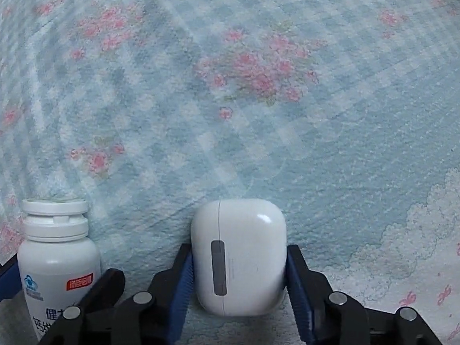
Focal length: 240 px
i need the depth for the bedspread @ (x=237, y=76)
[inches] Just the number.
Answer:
4.6
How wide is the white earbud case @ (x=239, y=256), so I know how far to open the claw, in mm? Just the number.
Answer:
43
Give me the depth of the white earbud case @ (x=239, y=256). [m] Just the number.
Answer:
0.105
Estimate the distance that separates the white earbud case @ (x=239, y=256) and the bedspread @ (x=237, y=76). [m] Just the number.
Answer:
0.089
